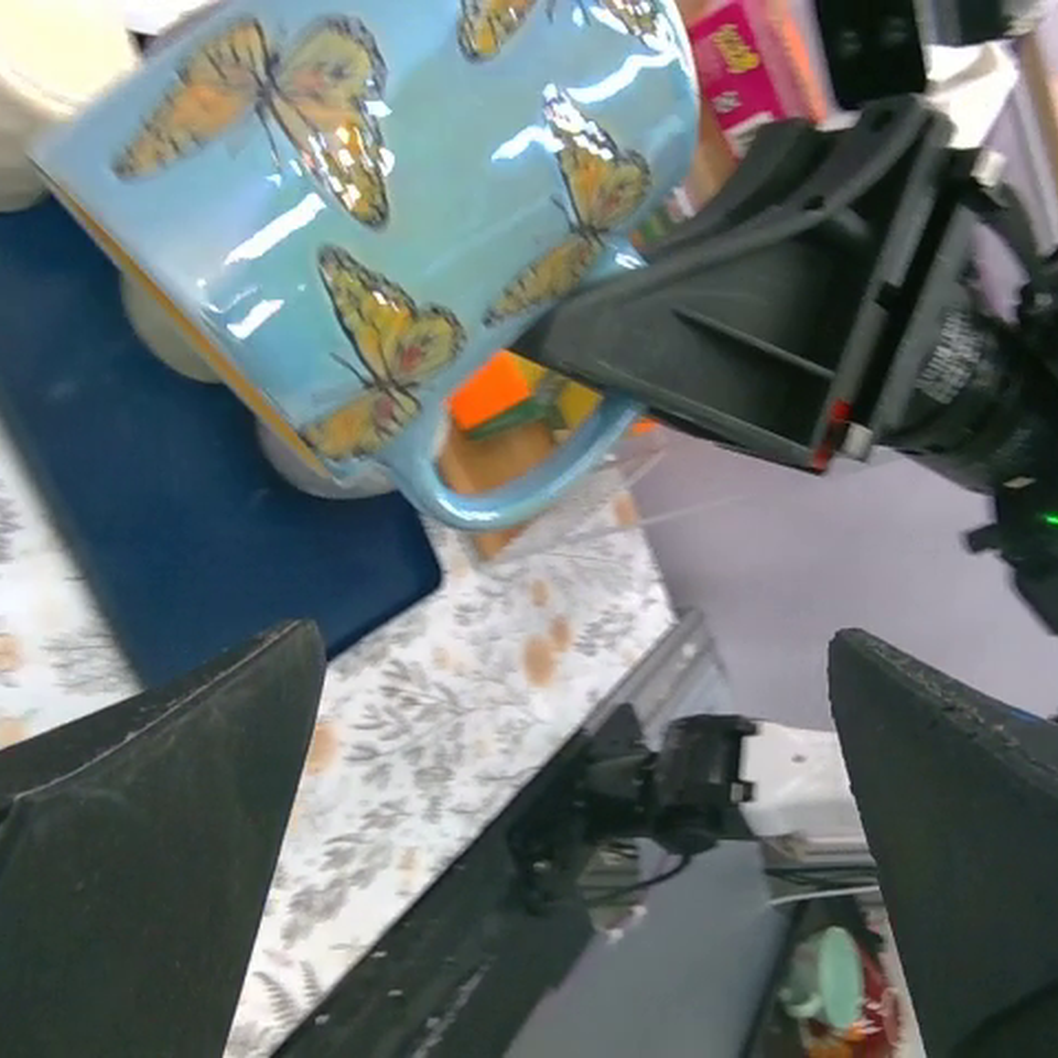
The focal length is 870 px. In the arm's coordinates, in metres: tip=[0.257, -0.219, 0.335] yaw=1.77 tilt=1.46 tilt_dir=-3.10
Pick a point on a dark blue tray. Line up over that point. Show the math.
Dark blue tray: at (197, 549)
Going straight down, the gripper lands: left of the image
Offset right in the image ≈ 0.096 m
Offset up in the image ≈ 0.150 m
Image right, in the arm's axes = (cos(yaw), sin(yaw)) = (cos(1.77), sin(1.77)) = (-0.198, 0.980)
Image up, in the arm's axes = (-sin(yaw), cos(yaw)) = (-0.980, -0.198)
Move = offset right × image right + offset up × image up = 0.096 × (-0.198, 0.980) + 0.150 × (-0.980, -0.198) = (-0.166, 0.064) m
Goal = tip + move = (0.257, -0.219) + (-0.166, 0.064) = (0.091, -0.155) m
Distance to move = √((-0.166)² + 0.064²) = 0.178 m
Lined up to begin with (within 0.02 m)? 0.178 ≥ 0.02, so no
